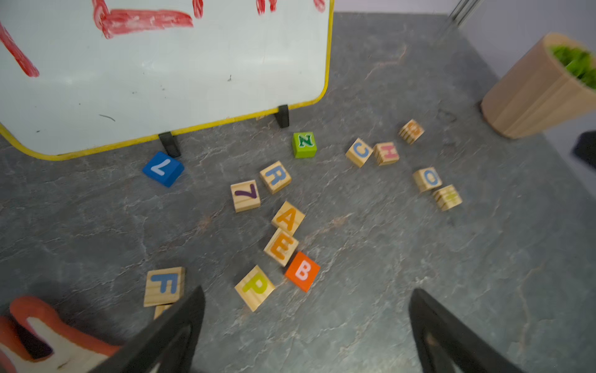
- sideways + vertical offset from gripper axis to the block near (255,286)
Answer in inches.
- It's 1.8 inches to the left and 3.8 inches down.
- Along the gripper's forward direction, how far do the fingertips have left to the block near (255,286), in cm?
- That'd be 8.5 centimetres.
